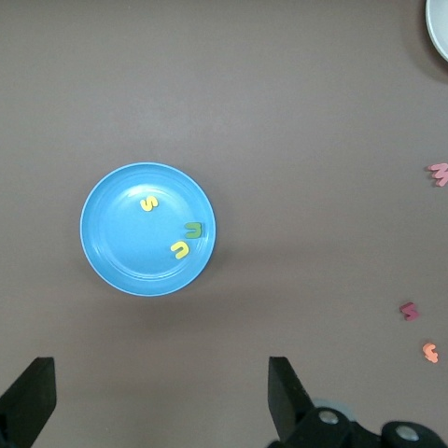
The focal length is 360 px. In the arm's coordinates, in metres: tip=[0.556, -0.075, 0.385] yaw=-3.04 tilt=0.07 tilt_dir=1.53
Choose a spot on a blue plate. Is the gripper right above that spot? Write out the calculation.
Blue plate: at (148, 223)
Spot straight below the gripper: (181, 228)
Offset right in the image: about -0.049 m
Offset up in the image: about 0.008 m
Image right, in the arm's axes = (cos(yaw), sin(yaw)) = (cos(-3.04), sin(-3.04)) = (-0.995, -0.101)
Image up, in the arm's axes = (-sin(yaw), cos(yaw)) = (0.101, -0.995)
Move = offset right * image right + offset up * image up = -0.049 * (-0.995, -0.101) + 0.008 * (0.101, -0.995) = (0.050, -0.003) m
Target = tip + move = (0.556, -0.075) + (0.050, -0.003) = (0.606, -0.078) m
Length of the move = sqrt(0.050^2 + (-0.003)^2) = 0.050 m
Lined up (within 0.02 m)? 0.050 >= 0.02, so no
